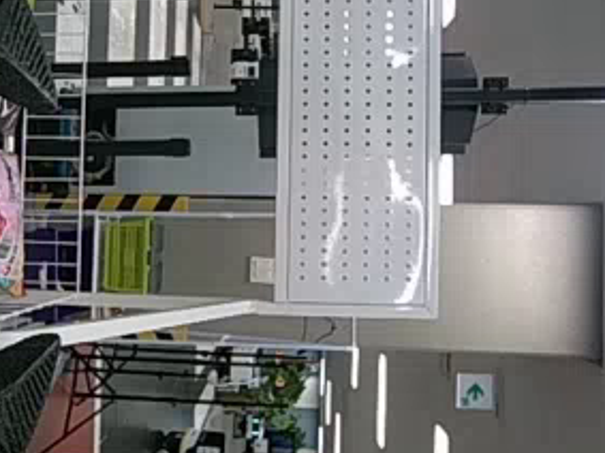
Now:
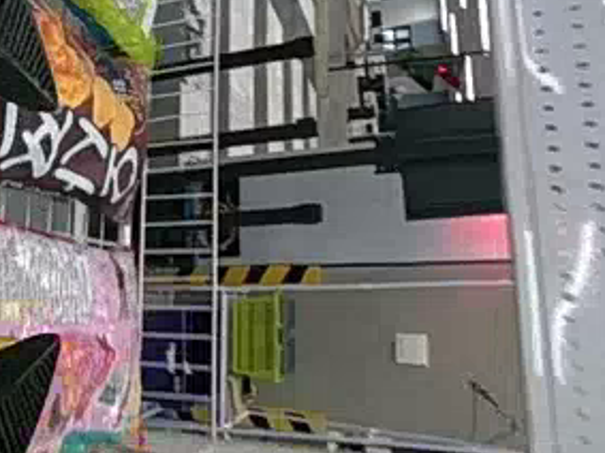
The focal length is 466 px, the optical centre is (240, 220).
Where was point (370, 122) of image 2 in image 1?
[253, 65]
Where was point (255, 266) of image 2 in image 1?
[128, 195]
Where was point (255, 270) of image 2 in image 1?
[128, 199]
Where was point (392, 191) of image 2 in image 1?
[250, 131]
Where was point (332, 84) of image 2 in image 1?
[217, 22]
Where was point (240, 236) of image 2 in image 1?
[115, 165]
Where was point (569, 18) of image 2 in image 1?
[322, 20]
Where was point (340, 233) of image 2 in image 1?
[206, 167]
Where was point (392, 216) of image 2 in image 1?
[249, 153]
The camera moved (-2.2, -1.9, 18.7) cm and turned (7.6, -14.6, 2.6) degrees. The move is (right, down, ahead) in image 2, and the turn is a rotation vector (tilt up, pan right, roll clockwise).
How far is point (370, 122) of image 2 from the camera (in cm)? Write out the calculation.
Match in image 1: (253, 65)
Lens distortion: small
Without the rotation = (253, 65) rotated by (-7.6, 14.6, -2.6) degrees = (367, 124)
Disparity in x = 367 - 370 = -3 px, too small to triangulate
Depth by eye ≈ 874.6 cm
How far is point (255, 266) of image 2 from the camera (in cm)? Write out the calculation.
Match in image 1: (128, 195)
Lens distortion: small
Without the rotation = (128, 195) rotated by (-7.6, 14.6, -2.6) degrees = (249, 259)
Disparity in y = 259 - 266 = -7 px, too small to triangulate
Depth by eye ≈ 215.5 cm
